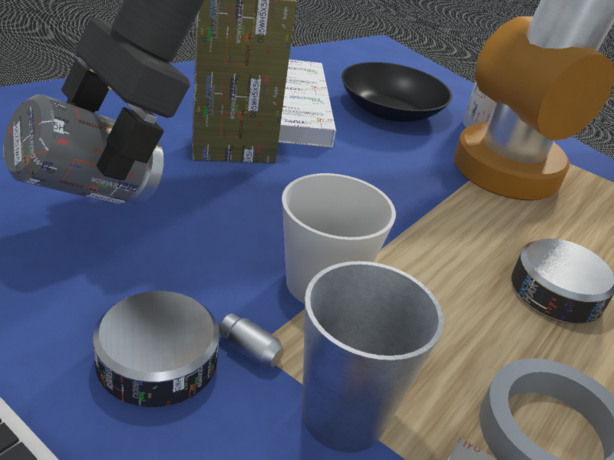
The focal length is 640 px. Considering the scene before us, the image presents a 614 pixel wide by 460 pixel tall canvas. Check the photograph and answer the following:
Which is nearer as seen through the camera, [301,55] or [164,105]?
[164,105]

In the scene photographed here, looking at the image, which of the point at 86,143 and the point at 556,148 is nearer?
the point at 86,143

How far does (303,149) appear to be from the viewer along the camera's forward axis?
738 mm

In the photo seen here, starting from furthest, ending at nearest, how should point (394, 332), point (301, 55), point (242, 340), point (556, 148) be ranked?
point (301, 55) > point (556, 148) > point (242, 340) > point (394, 332)

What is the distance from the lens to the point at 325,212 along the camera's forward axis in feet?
1.81

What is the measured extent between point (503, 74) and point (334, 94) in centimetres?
26.2

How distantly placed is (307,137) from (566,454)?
43.9 centimetres

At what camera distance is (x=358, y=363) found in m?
0.35

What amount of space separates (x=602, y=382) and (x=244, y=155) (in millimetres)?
409

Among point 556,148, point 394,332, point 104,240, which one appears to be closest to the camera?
point 394,332

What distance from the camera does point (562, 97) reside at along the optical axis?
0.65 m

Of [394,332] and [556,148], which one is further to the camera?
[556,148]

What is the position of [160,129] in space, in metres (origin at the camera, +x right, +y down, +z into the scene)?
(-0.109, -0.075, 0.472)

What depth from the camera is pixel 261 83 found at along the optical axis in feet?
2.11

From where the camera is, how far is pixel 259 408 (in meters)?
0.44

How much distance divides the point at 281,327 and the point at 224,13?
300 millimetres

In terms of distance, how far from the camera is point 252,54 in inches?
24.55

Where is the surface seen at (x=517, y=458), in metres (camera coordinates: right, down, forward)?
(0.138, 0.150, 0.417)

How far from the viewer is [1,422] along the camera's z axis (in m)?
0.39

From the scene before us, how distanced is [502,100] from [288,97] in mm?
256

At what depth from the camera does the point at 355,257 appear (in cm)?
48.5

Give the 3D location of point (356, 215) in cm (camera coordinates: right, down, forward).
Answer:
(4.3, -1.2, 54.7)

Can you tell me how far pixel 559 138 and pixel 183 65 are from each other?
50.0 centimetres
